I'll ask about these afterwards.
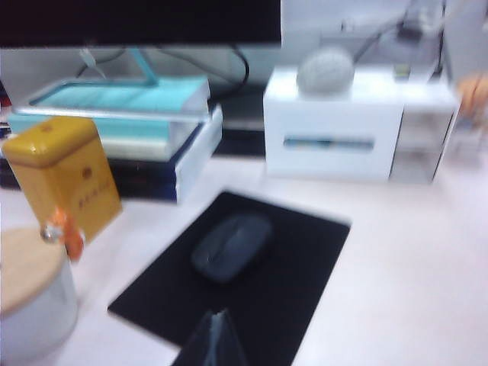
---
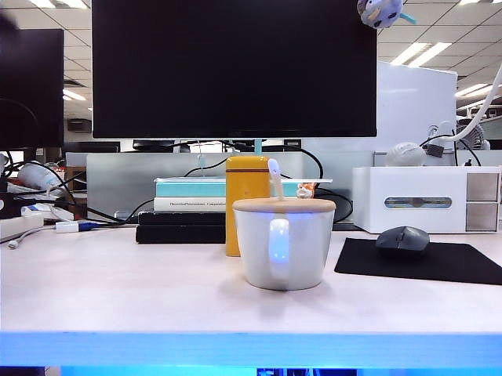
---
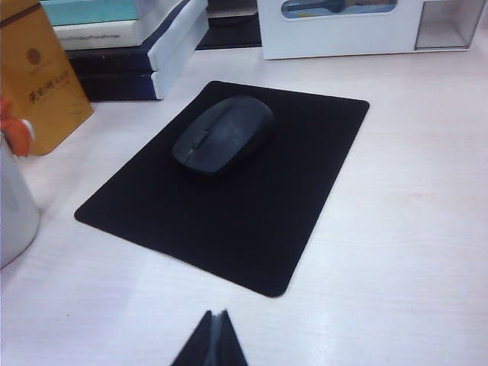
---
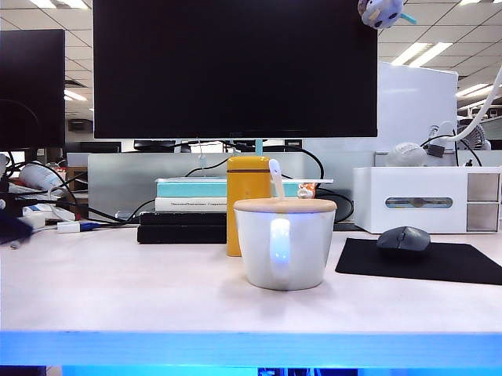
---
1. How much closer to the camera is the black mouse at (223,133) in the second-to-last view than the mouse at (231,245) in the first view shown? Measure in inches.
2.9
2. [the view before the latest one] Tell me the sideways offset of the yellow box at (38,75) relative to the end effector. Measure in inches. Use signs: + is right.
-7.4
